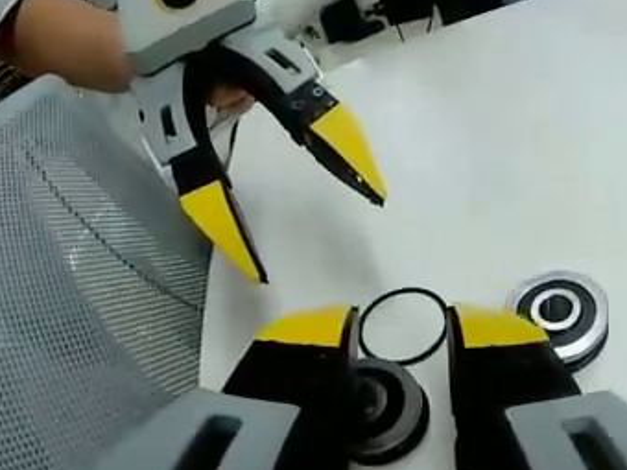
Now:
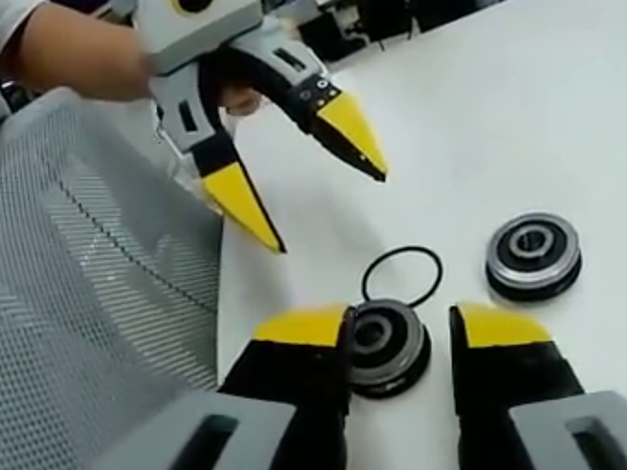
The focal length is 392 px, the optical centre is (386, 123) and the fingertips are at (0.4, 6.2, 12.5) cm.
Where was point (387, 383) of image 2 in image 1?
[384, 452]
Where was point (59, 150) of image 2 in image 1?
[44, 143]
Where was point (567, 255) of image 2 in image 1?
[596, 327]
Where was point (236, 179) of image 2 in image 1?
[217, 200]
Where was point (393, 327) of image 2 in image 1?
[389, 395]
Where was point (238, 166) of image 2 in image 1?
[220, 185]
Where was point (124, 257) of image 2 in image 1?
[112, 255]
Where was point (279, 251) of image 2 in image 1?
[260, 282]
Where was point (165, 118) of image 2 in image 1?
[145, 124]
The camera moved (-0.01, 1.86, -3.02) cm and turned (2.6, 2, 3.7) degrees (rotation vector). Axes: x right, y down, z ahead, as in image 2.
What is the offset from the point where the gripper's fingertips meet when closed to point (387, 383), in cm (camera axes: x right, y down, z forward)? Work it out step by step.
Same point in image 1: (384, 452)
Lens distortion: too large to triangulate
Depth ≈ 12.6 cm
Right of the camera ≈ 0.0 cm
Down from the camera ≈ 10.0 cm
Offset = (right, down, depth) - fingertips = (0.0, 10.0, 12.6) - (0.4, 6.2, 12.5) = (-0.4, 3.8, 0.1) cm
If I closed now, would that point be between the fingertips? no
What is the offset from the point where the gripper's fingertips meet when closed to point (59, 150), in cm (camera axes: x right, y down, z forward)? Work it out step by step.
Same point in image 1: (44, 143)
Lens distortion: too large to triangulate
Depth ≈ 20.3 cm
Right of the camera ≈ -23.0 cm
Down from the camera ≈ 1.9 cm
Offset = (right, down, depth) - fingertips = (-23.0, 1.9, 20.3) - (0.4, 6.2, 12.5) = (-23.4, -4.3, 7.8) cm
If I closed now, would that point be between the fingertips? no
